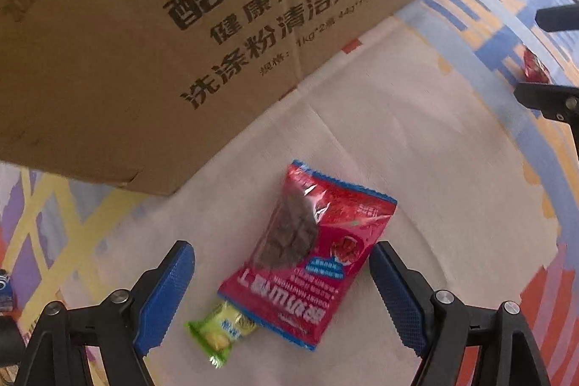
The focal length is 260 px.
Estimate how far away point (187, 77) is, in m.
0.079
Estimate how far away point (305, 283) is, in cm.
10.6
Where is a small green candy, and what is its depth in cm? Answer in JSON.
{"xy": [221, 332], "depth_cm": 11.0}
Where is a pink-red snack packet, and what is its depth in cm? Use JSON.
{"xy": [310, 255], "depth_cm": 10.9}
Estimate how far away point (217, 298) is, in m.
0.129
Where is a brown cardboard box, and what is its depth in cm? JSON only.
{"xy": [149, 14], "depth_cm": 5.0}
